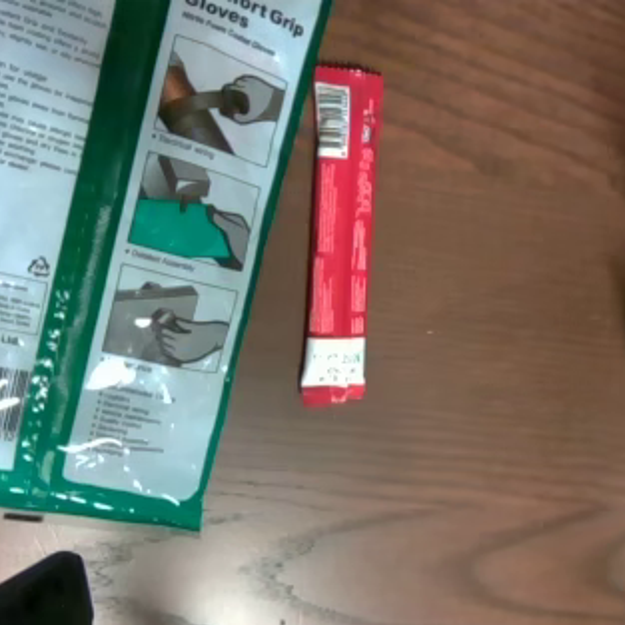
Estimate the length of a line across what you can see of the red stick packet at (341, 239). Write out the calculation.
Physical size: about 15.7 cm
Endpoints: (335, 403), (349, 66)
Size in the image = sqrt((349 - 335)^2 + (403 - 66)^2) = 337 px
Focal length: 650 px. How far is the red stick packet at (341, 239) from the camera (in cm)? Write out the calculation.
Distance from the camera = focal length * physical size / size in the image = 650 * 15.7 / 337 = 30.3 cm
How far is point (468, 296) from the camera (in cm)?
34.0
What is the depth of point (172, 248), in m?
0.275
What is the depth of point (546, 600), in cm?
39.8
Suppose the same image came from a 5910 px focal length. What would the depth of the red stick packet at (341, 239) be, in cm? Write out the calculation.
Distance from the camera = focal length * physical size / size in the image = 5910 * 15.7 / 337 = 275.3 cm
